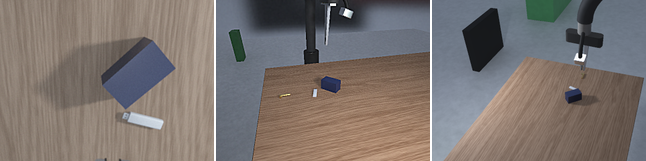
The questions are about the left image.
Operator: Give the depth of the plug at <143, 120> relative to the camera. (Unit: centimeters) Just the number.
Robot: 26.1
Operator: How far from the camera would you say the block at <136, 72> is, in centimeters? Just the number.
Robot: 21.3
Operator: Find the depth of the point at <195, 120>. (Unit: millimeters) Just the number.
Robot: 273
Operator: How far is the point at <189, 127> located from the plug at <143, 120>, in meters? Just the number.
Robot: 0.062
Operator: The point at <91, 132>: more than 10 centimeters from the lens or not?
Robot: yep
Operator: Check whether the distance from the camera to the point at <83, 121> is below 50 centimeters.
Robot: yep
